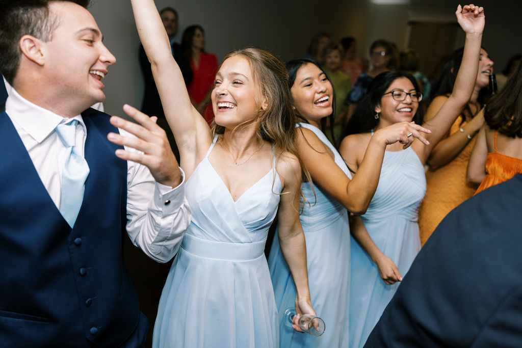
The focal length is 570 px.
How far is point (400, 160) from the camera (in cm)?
198.3
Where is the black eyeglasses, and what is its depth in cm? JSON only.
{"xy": [403, 94], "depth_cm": 201.4}
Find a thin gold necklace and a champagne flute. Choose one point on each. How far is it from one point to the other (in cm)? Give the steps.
Thin gold necklace: pixel (236, 159), depth ≈ 161.3 cm
Champagne flute: pixel (306, 322), depth ≈ 160.0 cm
Gap in the image plane ≈ 50.0 cm
Depth gap = 161.3 − 160.0 = 1.3 cm
Straight-line distance = √(gap in the image plane² + depth gap²) = √(50.0² + 1.3²) = 50.0 cm
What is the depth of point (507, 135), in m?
1.832
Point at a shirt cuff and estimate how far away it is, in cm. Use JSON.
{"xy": [170, 196], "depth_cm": 126.7}
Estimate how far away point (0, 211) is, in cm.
121.6
